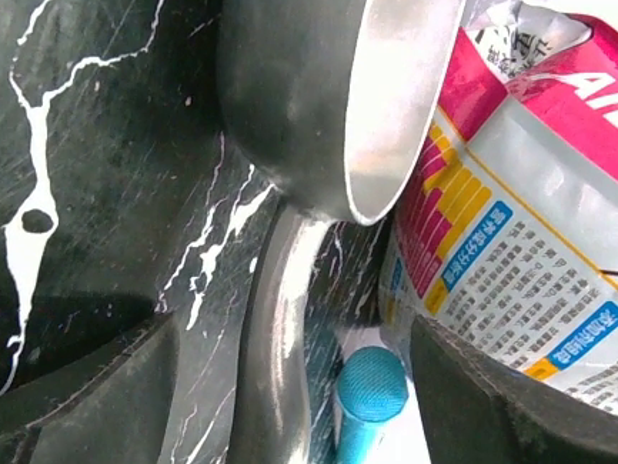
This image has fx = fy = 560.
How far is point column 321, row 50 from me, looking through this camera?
9.6 centimeters
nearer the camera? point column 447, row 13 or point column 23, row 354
Point column 23, row 354
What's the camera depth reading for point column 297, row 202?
12.1 centimeters
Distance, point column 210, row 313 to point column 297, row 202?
6.6 centimeters
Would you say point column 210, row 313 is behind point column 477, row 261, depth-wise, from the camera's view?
No
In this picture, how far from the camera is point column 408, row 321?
31.9 centimeters
